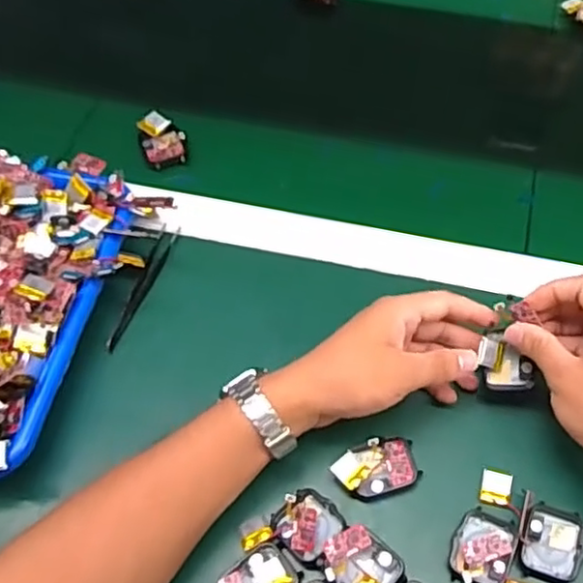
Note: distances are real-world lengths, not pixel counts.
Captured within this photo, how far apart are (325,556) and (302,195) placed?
1.073 feet

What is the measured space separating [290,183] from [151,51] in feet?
2.949

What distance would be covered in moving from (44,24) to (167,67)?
22.1 cm

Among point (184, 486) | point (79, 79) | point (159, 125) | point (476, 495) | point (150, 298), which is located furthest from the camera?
point (79, 79)

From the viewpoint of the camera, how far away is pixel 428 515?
1.329ft

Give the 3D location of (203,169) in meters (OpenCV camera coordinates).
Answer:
(-0.073, -0.103, 0.591)

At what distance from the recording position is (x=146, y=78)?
140.7 centimetres

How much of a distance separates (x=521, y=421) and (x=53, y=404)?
319 mm

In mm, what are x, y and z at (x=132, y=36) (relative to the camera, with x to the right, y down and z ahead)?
(-294, -484, 1359)

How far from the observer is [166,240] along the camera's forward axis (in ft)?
1.771

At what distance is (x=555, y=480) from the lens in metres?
0.400

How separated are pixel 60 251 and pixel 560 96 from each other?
92.6 centimetres

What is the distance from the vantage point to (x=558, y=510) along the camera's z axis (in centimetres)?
38.8

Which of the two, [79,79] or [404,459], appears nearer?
[404,459]

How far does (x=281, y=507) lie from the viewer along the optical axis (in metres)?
0.411

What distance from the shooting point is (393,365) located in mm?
383

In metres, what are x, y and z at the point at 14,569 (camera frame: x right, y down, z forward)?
(-0.144, 0.147, 0.351)

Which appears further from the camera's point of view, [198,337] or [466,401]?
[198,337]

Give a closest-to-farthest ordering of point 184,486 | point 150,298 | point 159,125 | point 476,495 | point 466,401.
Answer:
point 184,486 → point 476,495 → point 466,401 → point 150,298 → point 159,125

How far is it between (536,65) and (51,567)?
1.062 m

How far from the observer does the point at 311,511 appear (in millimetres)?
408

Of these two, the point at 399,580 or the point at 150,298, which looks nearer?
the point at 399,580

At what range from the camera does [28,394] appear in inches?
17.77
